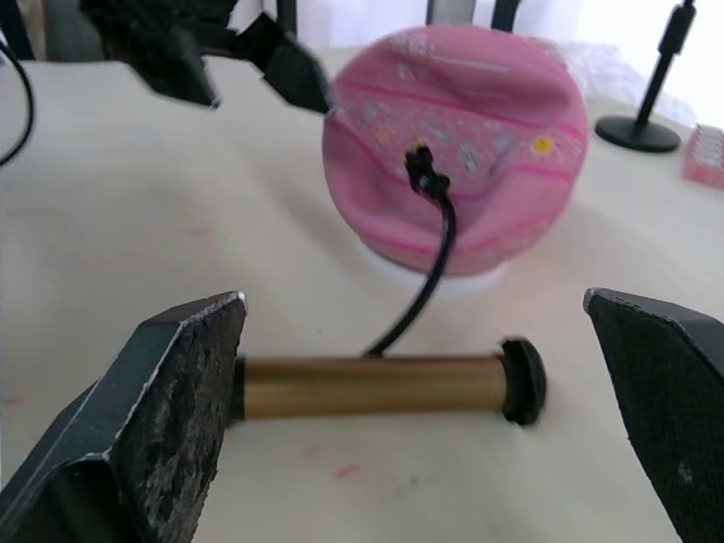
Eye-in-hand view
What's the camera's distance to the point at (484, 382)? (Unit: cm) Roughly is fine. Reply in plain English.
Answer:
The estimated depth of the point at (484, 382) from the camera is 25 centimeters.
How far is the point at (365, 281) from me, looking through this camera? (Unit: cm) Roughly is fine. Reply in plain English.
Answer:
From the lens, the point at (365, 281) is about 35 centimeters away.
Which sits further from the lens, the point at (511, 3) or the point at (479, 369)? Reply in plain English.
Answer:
Measured from the camera, the farther of the point at (479, 369) and the point at (511, 3) is the point at (511, 3).
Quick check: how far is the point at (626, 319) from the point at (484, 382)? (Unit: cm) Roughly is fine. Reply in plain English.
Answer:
A string stretched from the point at (626, 319) to the point at (484, 382) would measure 17 centimeters.
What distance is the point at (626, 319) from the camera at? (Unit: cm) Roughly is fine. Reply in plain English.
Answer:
The camera's distance to the point at (626, 319) comes out to 9 centimeters.
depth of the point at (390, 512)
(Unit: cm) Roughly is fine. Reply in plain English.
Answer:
The point at (390, 512) has a depth from the camera of 22 centimeters.
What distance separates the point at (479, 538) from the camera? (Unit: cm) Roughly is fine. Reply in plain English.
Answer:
The point at (479, 538) has a depth from the camera of 21 centimeters.
